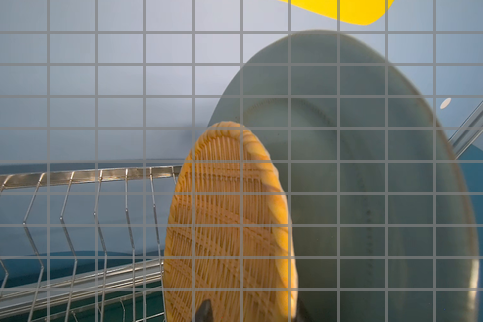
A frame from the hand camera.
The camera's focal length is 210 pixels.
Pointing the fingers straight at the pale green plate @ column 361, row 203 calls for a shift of 0.046 metres right and 0.042 metres up.
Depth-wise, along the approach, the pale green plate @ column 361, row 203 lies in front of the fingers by 0.011 metres.
